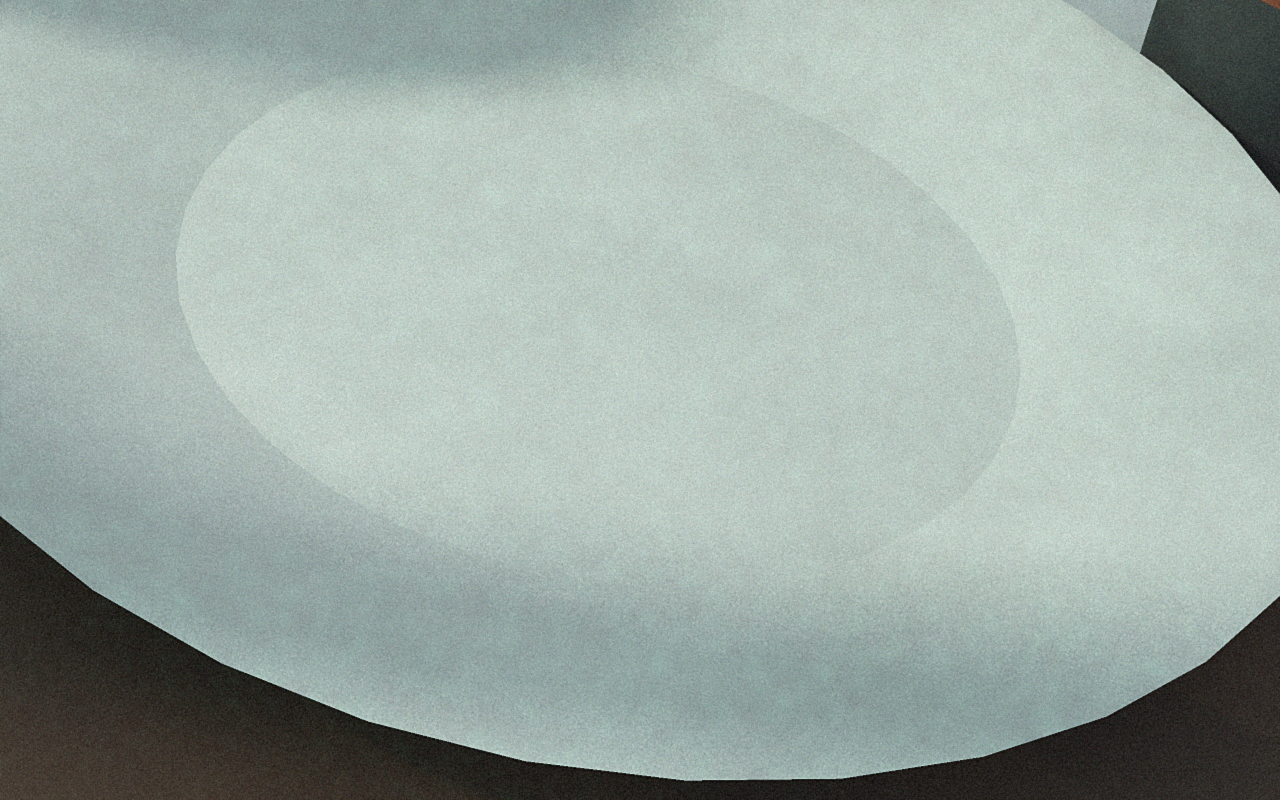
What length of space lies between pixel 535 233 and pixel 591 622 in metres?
0.100

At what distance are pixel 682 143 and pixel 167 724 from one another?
0.172 m

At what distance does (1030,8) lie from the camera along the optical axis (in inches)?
22.75

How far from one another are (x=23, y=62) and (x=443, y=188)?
7.5 centimetres

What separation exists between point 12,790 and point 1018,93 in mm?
246

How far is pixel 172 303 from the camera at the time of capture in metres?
0.488

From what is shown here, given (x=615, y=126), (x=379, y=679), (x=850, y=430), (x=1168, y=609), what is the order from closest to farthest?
(x=379, y=679), (x=1168, y=609), (x=850, y=430), (x=615, y=126)

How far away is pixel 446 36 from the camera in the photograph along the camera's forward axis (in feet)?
1.837

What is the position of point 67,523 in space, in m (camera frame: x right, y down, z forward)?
(-0.081, 0.018, 0.426)

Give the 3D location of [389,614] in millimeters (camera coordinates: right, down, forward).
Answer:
(-36, 31, 430)

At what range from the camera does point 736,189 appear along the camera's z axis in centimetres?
54.0

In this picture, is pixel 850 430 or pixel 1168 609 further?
pixel 850 430

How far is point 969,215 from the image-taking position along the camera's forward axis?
544mm

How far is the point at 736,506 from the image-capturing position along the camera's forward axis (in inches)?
18.64

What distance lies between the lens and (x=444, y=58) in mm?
556

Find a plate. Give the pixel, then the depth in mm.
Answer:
(643,364), 497 mm

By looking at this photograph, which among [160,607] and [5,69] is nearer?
[160,607]

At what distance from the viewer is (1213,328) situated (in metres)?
0.514
